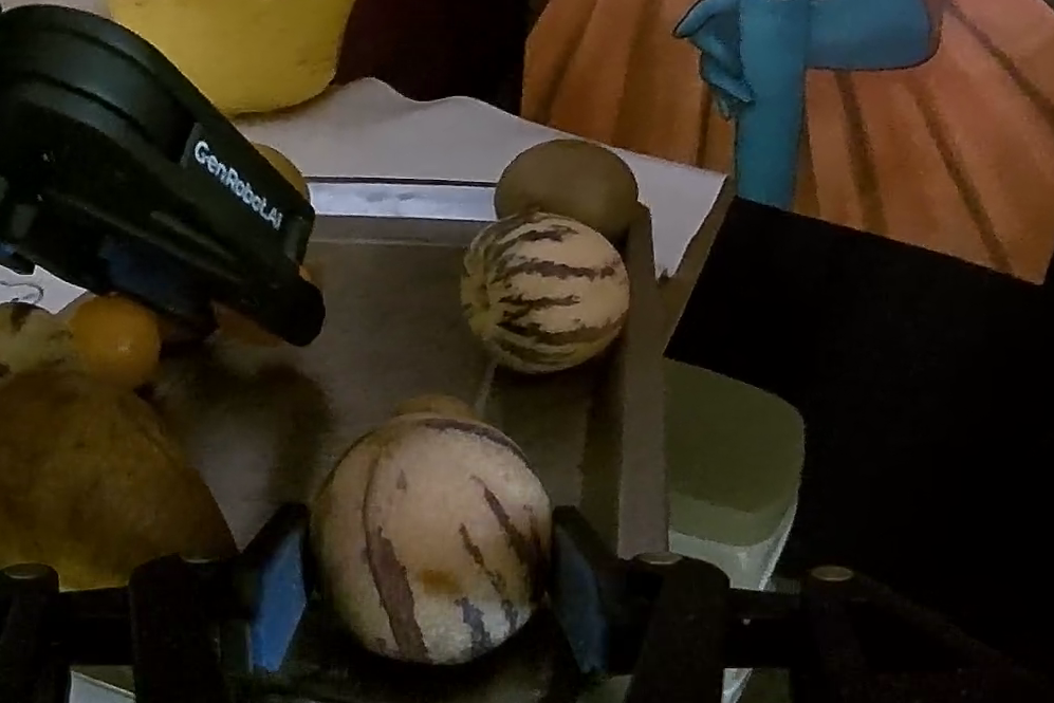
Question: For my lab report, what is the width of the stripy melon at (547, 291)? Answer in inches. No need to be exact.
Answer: 2 in

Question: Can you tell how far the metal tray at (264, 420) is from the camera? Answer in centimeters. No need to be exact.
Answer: 23 cm

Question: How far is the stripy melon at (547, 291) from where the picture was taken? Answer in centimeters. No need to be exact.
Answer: 22 cm

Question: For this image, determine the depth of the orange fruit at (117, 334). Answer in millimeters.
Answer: 222 mm

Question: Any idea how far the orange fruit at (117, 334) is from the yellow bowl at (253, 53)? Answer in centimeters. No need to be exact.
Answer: 35 cm

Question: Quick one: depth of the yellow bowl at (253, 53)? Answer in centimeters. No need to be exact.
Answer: 51 cm

